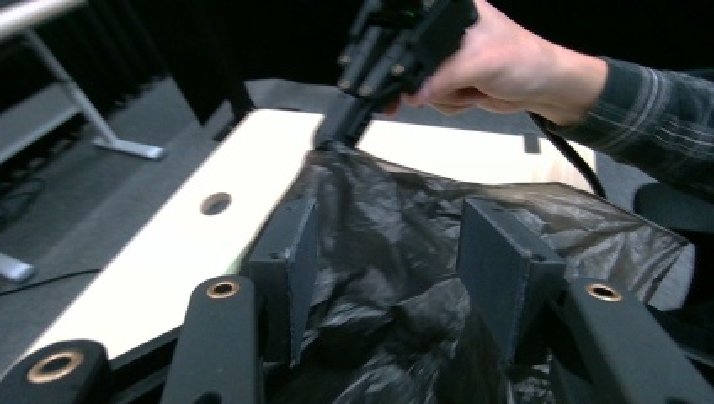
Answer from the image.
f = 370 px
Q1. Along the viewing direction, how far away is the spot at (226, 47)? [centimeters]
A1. The spot at (226, 47) sits about 163.4 cm away.

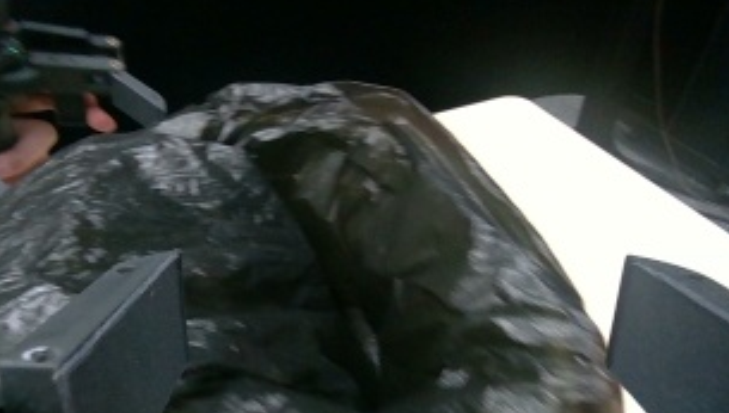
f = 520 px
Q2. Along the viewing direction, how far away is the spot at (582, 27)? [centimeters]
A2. The spot at (582, 27) sits about 151.1 cm away.

